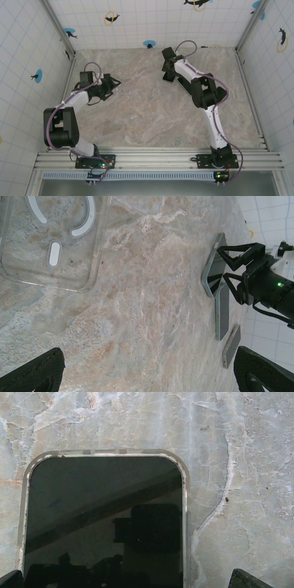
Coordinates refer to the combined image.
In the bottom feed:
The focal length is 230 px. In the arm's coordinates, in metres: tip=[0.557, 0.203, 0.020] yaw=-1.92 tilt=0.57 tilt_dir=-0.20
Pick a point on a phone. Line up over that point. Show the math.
Phone: pixel (106, 551)
Spot straight below the gripper: (128, 578)
Error right in the image ~ -0.011 m
Error up in the image ~ 0.012 m
Image right, in the arm's axes = (cos(yaw), sin(yaw)) = (cos(-1.92), sin(-1.92)) = (-0.342, -0.940)
Image up, in the arm's axes = (-sin(yaw), cos(yaw)) = (0.940, -0.342)
Move = error right * image right + error up * image up = -0.011 * (-0.342, -0.940) + 0.012 * (0.940, -0.342) = (0.015, 0.006) m
Goal = tip + move = (0.557, 0.203) + (0.015, 0.006) = (0.572, 0.209) m
Distance to move = sqrt(0.015**2 + 0.006**2) = 0.016 m
Lined up already (within 0.02 m)? 0.016 < 0.02, so yes
